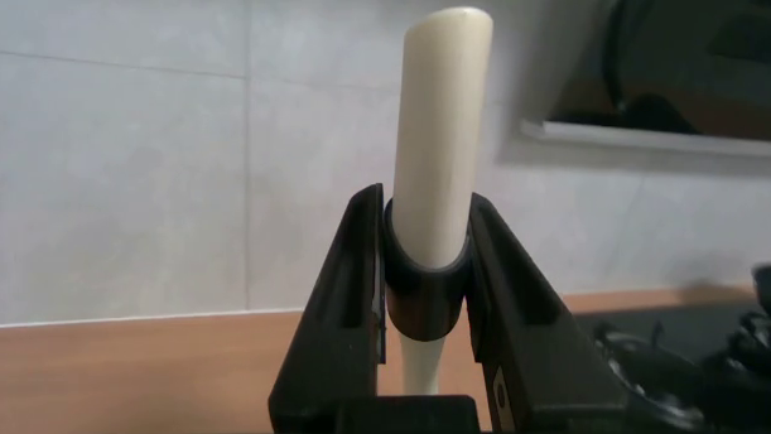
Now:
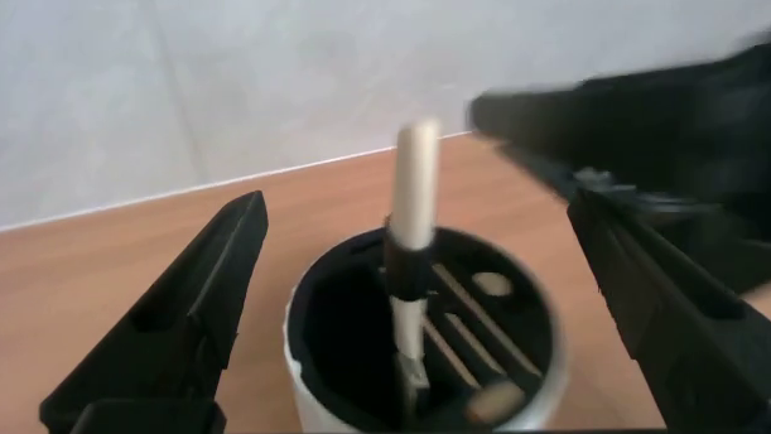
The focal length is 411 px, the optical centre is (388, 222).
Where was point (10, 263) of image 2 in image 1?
[47, 359]
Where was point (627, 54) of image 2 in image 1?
[639, 243]
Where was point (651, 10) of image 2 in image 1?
[662, 210]
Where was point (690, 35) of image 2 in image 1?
[699, 234]
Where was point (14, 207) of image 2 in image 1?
[65, 300]
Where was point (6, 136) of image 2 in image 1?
[85, 243]
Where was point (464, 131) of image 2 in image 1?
hidden
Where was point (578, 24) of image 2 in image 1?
[594, 214]
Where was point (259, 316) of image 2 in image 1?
out of view
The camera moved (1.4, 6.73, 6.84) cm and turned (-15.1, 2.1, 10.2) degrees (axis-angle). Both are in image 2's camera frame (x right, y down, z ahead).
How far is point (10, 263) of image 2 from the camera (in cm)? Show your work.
Match in image 1: (47, 359)
Lens distortion: small
With the camera's turn undone = (47, 359) rotated by (15.1, -2.1, -10.2) degrees = (65, 305)
Parallax in x = 65 - 10 = 55 px
Pixels from centre = 65 - 388 = -323 px
Depth = (focal length * move right - pixels from centre * move ahead) / parallax = (411 * 1.4 - (-323) * 6.84) / 55 = (575.4 - (-2209.32)) / 55 = 2784.72 / 55 = 50.6 cm
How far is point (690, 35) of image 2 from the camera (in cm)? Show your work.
Match in image 1: (699, 234)
Lens distortion: too large to triangulate
Estimated depth ~ 101.0 cm
